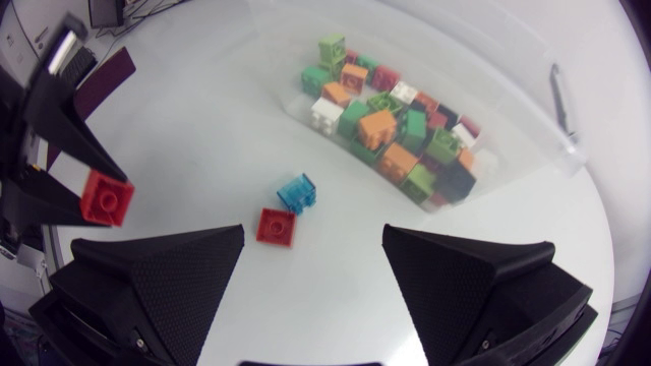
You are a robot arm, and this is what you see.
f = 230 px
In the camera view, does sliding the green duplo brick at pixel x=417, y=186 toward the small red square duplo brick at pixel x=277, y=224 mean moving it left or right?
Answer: left
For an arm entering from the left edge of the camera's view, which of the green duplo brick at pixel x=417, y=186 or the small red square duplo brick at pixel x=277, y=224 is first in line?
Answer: the small red square duplo brick
